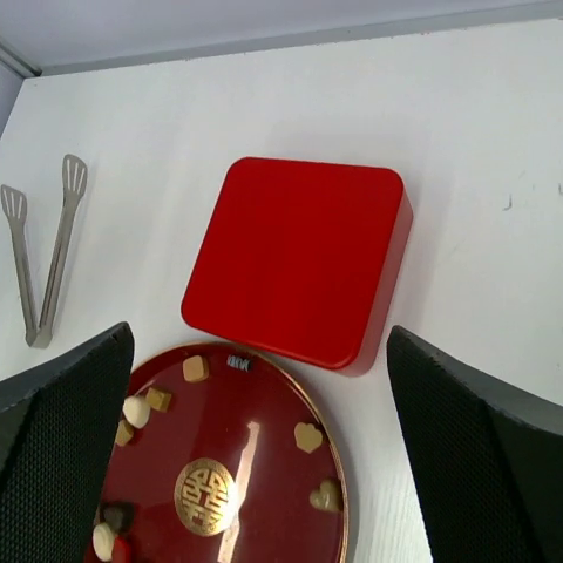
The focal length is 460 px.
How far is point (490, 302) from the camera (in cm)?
39.8
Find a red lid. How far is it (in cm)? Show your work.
Pixel: (284, 282)
Edge pixels: (265, 348), (320, 163)
Apparent size = √((320 − 265)² + (348 − 163)²) = 193 px
Real size ≈ 17.9 cm
Depth = focal length × real size ÷ apparent size = 460 × 17.9 ÷ 193 = 42.7 cm
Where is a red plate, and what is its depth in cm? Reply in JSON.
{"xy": [219, 481], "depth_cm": 44.9}
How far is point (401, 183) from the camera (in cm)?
39.3
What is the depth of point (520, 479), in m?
0.071
